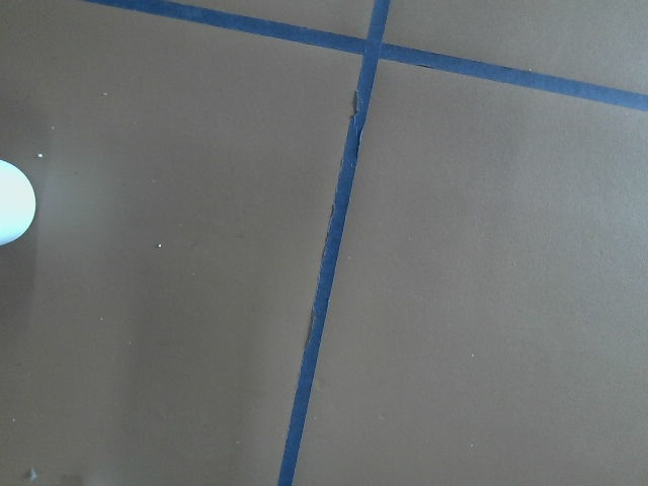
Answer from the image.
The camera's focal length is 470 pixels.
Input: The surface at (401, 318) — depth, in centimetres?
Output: About 32 cm.
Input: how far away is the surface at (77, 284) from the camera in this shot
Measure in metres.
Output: Somewhere near 0.32 m.
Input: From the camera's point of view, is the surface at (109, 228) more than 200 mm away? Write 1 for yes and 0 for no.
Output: 1
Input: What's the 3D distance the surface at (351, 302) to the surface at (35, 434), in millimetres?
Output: Roughly 242 mm in a straight line.
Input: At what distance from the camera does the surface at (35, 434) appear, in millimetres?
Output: I'd estimate 330 mm.
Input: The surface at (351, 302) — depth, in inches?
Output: Roughly 13 in.
